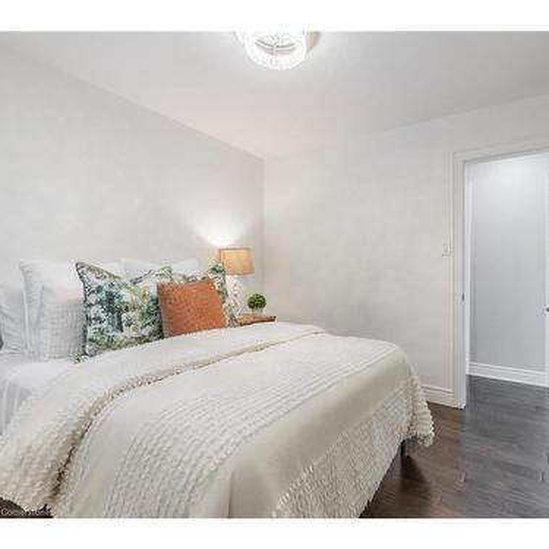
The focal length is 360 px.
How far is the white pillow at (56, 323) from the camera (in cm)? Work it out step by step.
Opposite edges: (59, 288), (59, 359)
Physical size ≈ 35.1 cm
Apparent size = 359 − 288 = 71 px
Distance = focal length × physical size ÷ apparent size = 360 × 35.1 ÷ 71 = 178.0 cm
